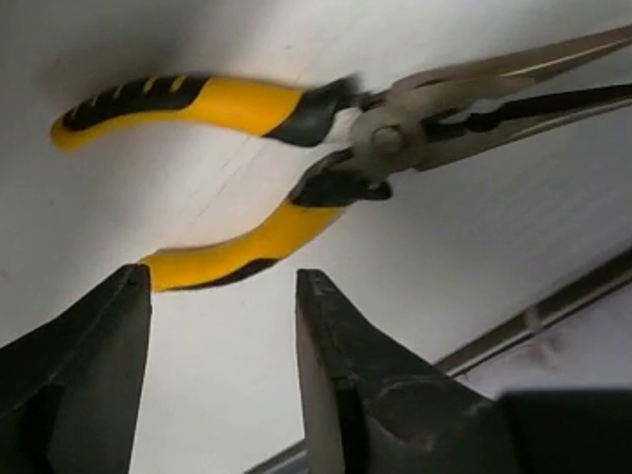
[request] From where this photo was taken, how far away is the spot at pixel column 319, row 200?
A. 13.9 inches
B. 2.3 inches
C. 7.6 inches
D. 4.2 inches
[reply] C. 7.6 inches
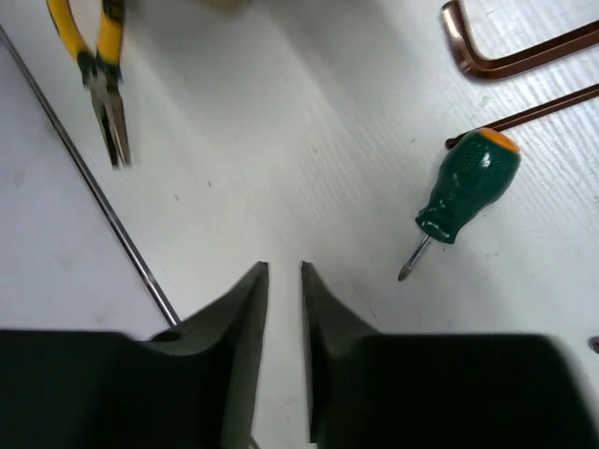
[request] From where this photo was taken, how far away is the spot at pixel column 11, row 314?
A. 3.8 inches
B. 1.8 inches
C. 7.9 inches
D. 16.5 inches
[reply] D. 16.5 inches
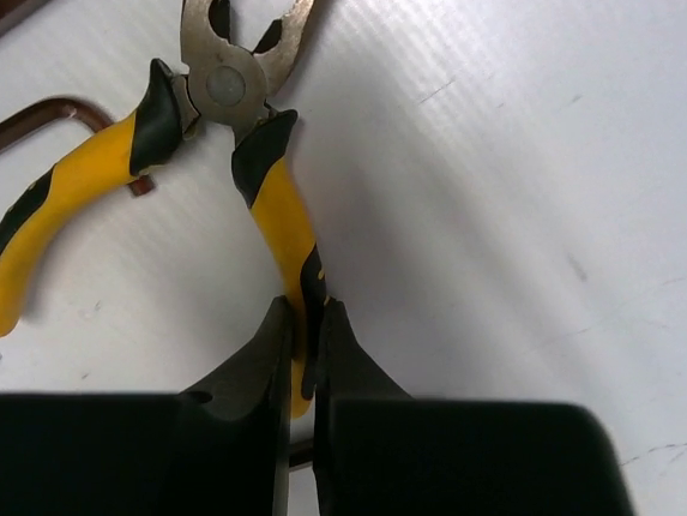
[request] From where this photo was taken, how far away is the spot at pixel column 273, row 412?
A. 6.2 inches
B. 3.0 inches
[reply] B. 3.0 inches
